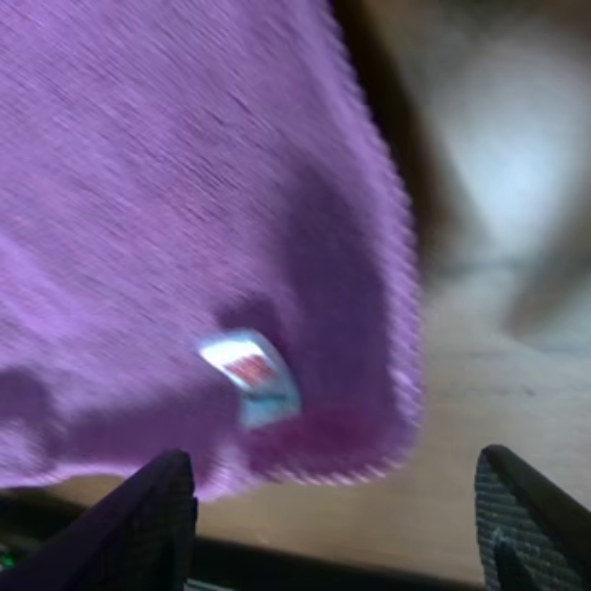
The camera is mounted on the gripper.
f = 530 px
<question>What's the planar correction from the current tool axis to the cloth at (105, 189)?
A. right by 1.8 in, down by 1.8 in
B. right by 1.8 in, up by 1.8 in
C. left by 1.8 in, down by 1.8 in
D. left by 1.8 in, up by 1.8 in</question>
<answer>D.</answer>
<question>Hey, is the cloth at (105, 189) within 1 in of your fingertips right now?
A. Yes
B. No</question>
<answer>B.</answer>
